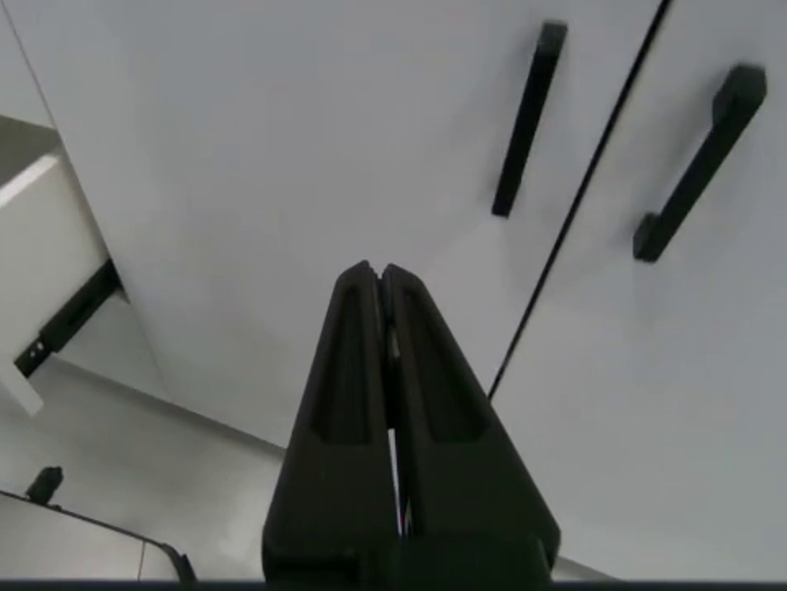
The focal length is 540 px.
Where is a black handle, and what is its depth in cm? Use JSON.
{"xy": [743, 91], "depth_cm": 23.3}
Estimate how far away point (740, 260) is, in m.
0.311
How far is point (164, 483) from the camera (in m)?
0.779
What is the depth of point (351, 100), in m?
0.324
